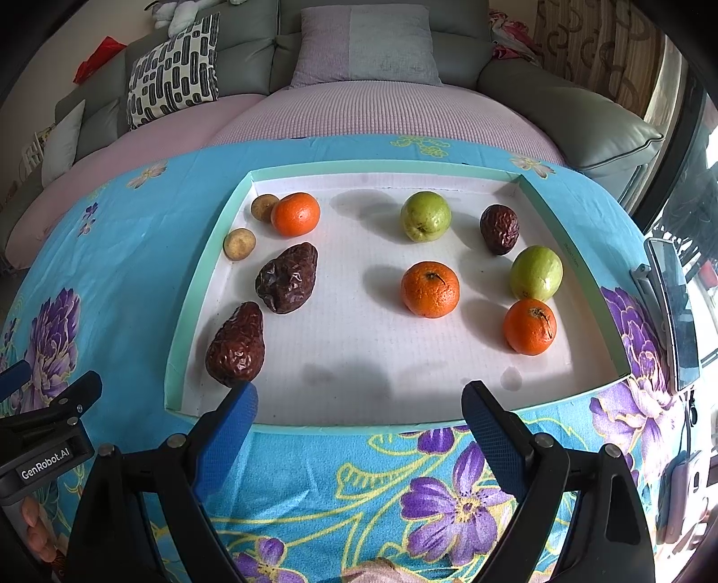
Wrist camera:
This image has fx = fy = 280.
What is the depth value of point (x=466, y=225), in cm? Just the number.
22.3

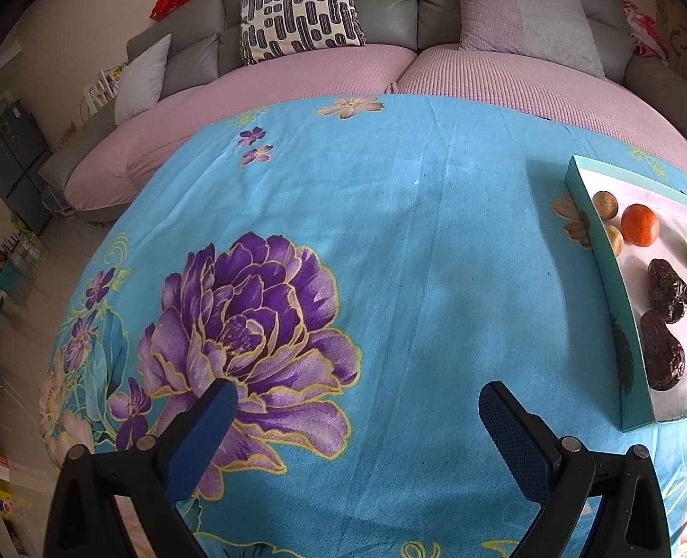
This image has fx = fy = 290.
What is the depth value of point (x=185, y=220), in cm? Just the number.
26.2

